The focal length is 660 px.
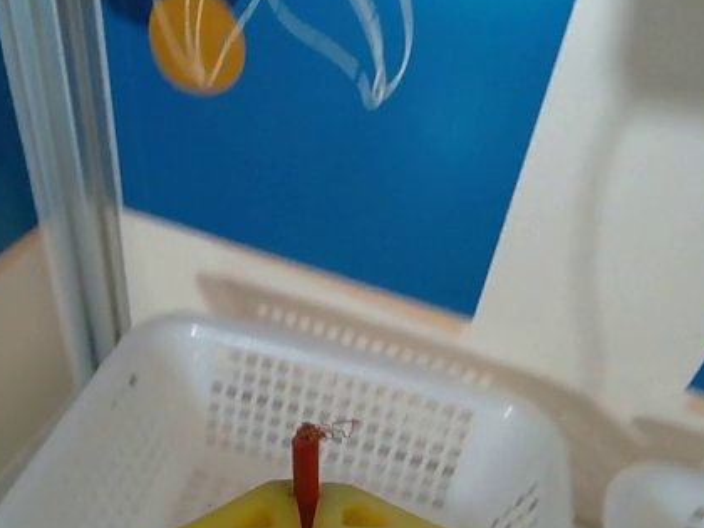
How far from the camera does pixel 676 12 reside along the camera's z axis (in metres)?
0.284

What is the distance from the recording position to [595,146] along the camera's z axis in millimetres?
326

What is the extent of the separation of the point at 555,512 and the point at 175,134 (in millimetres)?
303

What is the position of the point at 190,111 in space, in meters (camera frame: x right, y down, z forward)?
(-0.097, -0.091, 0.391)

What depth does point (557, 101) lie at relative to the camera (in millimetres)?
320

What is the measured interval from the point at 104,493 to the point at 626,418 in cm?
31.2

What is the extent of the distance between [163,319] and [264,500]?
337 millimetres

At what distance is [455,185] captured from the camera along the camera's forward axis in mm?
362

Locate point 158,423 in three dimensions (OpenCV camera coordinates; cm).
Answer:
(-12.4, 10.2, 41.0)

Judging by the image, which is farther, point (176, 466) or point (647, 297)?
point (176, 466)

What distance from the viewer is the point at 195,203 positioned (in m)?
0.430

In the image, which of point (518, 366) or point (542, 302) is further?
point (518, 366)

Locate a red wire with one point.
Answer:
(305,463)

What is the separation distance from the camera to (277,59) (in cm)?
35.4

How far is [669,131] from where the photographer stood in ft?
1.022

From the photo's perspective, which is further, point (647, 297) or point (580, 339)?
point (580, 339)

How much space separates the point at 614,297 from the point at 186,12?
279mm

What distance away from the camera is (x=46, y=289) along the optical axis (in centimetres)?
45.4
